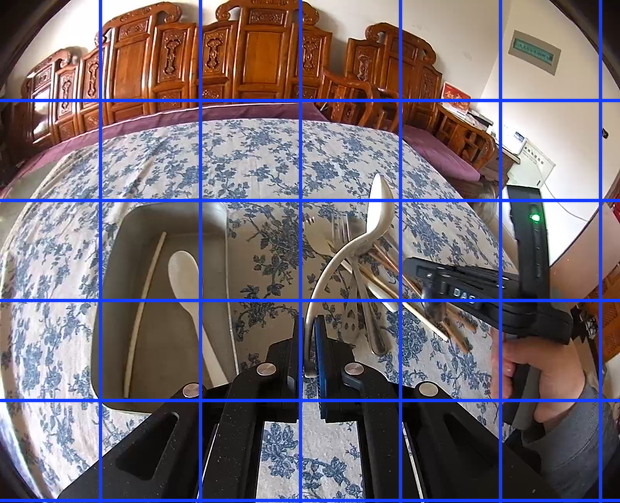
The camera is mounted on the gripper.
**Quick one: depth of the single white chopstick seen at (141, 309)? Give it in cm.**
19.5 cm.

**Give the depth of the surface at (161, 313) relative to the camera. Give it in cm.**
20.0 cm, roughly.

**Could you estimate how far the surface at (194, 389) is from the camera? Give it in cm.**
Depth: 6.5 cm.

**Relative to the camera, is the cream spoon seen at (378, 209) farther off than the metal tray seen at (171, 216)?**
nope

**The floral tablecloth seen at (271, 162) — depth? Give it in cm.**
Around 40.2 cm.

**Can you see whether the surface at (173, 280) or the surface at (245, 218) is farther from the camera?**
The surface at (245, 218) is further.

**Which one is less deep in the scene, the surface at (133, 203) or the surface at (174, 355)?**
That would be the surface at (174, 355).

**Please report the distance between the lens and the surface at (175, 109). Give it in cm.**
85.3 cm, roughly.

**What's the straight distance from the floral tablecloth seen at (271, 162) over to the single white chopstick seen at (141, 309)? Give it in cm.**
I'd say 32.6 cm.

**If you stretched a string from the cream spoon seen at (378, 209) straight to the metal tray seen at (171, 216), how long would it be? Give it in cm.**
22.4 cm or so.

